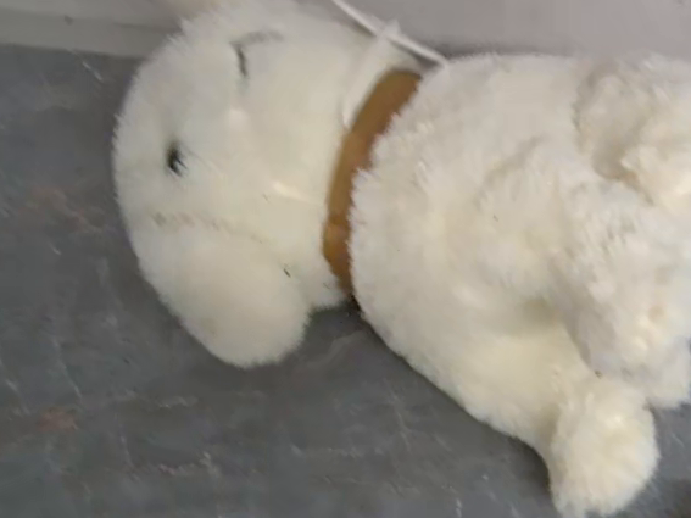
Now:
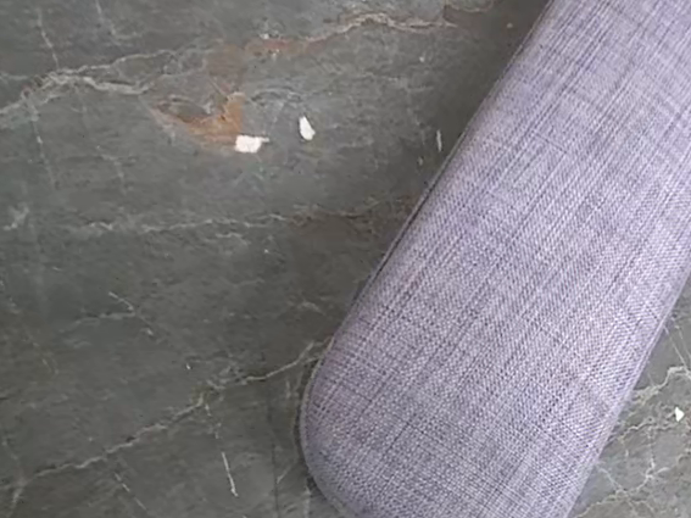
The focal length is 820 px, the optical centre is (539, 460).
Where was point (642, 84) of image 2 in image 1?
out of view
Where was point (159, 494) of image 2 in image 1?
out of view
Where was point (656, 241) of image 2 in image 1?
out of view
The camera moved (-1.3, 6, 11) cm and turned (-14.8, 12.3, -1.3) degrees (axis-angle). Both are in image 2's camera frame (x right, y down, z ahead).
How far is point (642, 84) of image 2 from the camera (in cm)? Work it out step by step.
Match in image 1: out of view, so can't triangulate
Depth ≈ 19.1 cm
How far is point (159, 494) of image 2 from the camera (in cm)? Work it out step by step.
Match in image 1: out of view, so can't triangulate
Depth ≈ 17.1 cm
